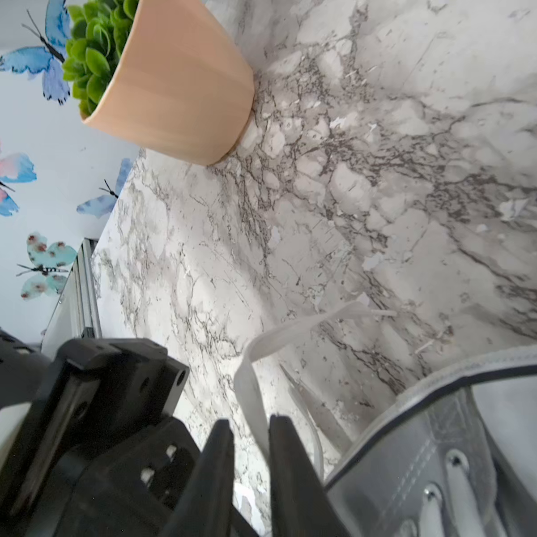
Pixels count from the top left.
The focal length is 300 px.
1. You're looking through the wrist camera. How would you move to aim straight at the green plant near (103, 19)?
left: 113 mm / up: 145 mm
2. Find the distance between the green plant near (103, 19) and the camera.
236 mm
